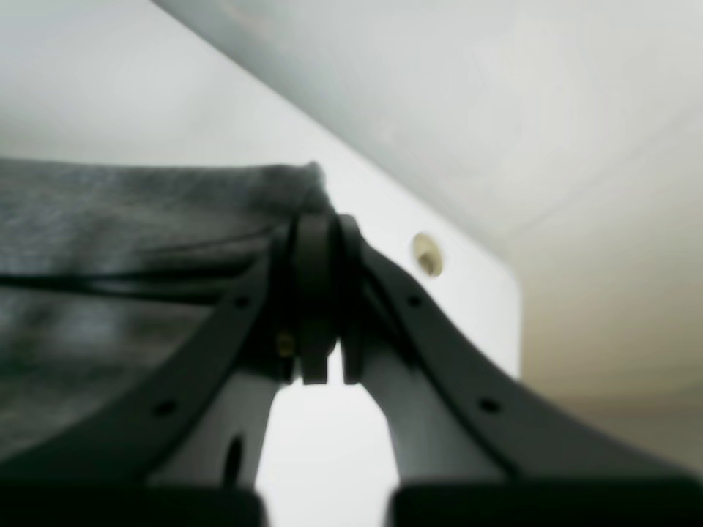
Question: how far away is point <393, 189> from the camera in this shot
(in millimetres)
Answer: 586 mm

Question: Give the range difference of point <39, 102> relative to point <447, 448>. (in millimetres)
Answer: 258 mm

Question: Which is closest to the camera between point <458, 167> and point <643, 304>?
Answer: Point <458, 167>

Question: Which is nearer in depth, point <436, 263> or point <418, 330>?
Answer: Point <418, 330>

Question: How far do you reckon point <643, 304> is from point <447, 448> in millimetres?
Answer: 803 mm

Question: How far is it from point <418, 330> over to point <458, 167> in millimetres?
Answer: 537 mm

